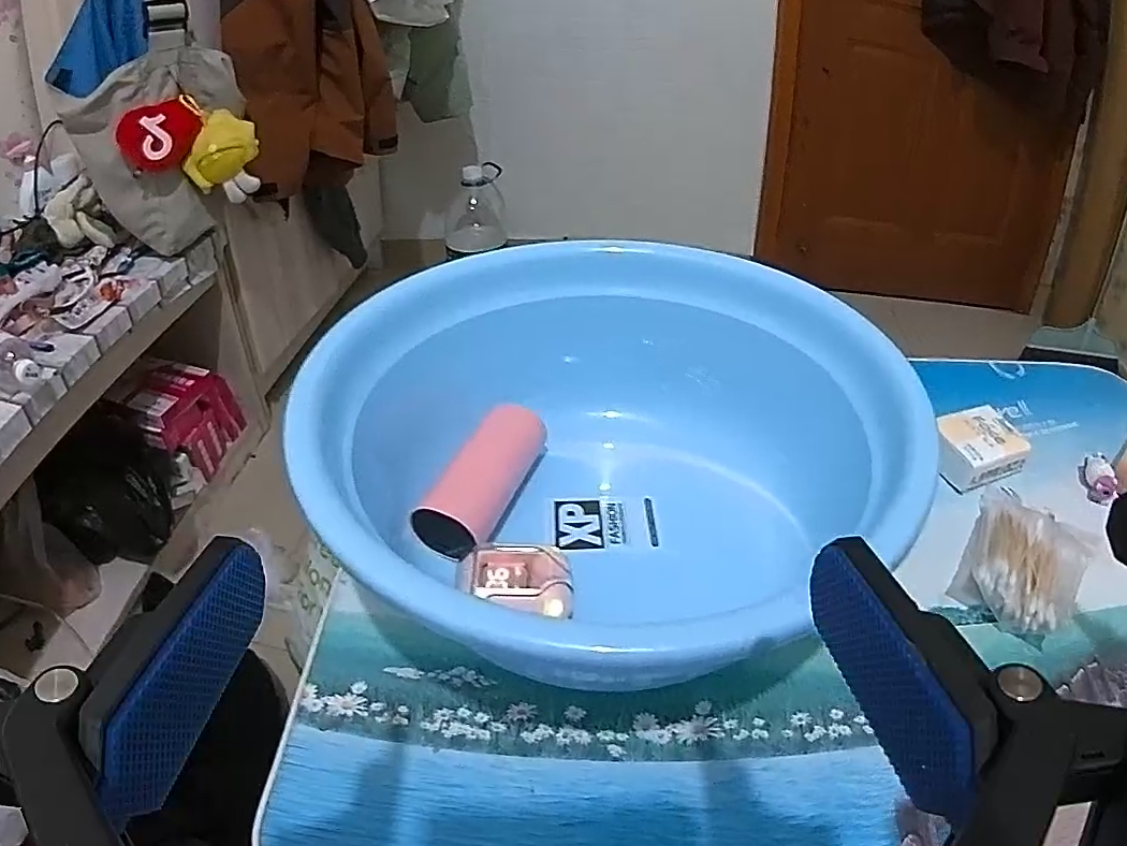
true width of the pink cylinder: 3cm
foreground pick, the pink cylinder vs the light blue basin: The pink cylinder
